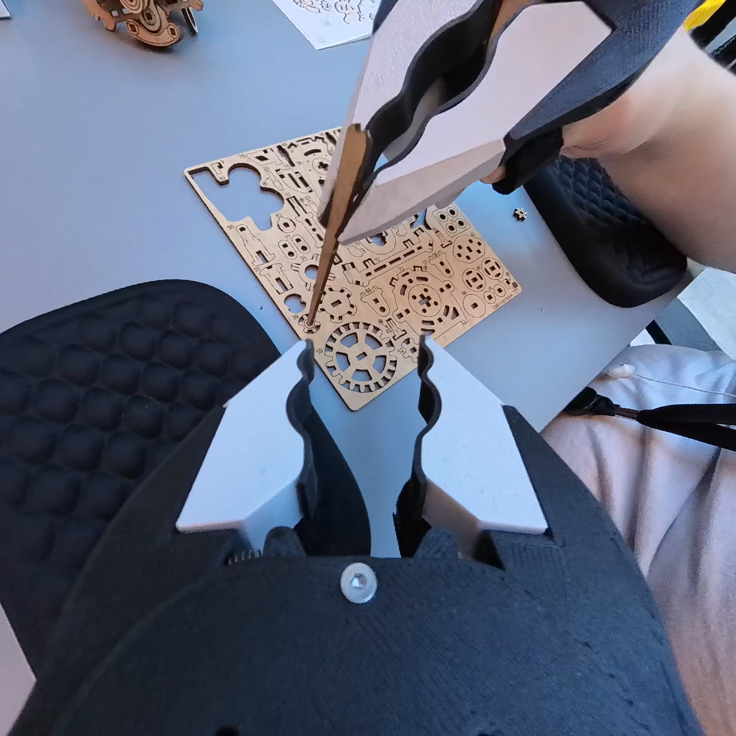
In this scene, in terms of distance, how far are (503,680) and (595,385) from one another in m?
0.319

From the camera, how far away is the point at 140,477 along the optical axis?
0.125 m

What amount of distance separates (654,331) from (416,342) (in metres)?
0.478

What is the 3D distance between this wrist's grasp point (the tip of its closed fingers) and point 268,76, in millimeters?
234

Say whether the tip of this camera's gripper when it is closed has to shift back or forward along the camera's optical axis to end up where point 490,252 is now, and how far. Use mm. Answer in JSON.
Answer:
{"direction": "forward", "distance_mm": 87}

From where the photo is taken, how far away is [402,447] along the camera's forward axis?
0.177m

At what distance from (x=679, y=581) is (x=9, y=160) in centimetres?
44.9

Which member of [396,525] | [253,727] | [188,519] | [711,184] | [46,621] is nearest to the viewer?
[253,727]

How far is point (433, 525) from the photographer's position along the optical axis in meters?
0.074

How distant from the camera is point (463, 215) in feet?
0.798

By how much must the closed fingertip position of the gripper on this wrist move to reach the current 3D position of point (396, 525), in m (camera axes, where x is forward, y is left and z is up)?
(0.010, -0.016, -0.098)

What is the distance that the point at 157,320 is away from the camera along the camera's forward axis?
14.5 cm

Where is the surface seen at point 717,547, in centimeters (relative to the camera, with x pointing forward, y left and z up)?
(17.9, -20.3, -10.5)

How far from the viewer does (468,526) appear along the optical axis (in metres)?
0.063

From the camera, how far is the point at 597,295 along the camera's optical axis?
261 mm

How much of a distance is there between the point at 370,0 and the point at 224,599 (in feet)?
1.472

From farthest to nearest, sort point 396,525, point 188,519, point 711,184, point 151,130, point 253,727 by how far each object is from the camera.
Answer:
point 711,184 → point 151,130 → point 396,525 → point 188,519 → point 253,727

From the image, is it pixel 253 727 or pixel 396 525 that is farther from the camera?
pixel 396 525

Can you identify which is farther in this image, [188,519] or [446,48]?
[446,48]

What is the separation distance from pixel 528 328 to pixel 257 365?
0.630 feet

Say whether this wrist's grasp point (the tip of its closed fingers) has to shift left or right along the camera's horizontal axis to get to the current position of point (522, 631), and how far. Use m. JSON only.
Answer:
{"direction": "right", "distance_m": 0.023}

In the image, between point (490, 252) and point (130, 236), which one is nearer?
point (130, 236)

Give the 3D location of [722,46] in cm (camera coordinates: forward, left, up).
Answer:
(147.6, -169.6, 153.5)

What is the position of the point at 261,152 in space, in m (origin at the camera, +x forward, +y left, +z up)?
(0.208, 0.072, 0.145)

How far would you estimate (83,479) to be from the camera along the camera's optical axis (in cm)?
12.0

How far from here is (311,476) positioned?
0.076m

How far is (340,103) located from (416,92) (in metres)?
0.176
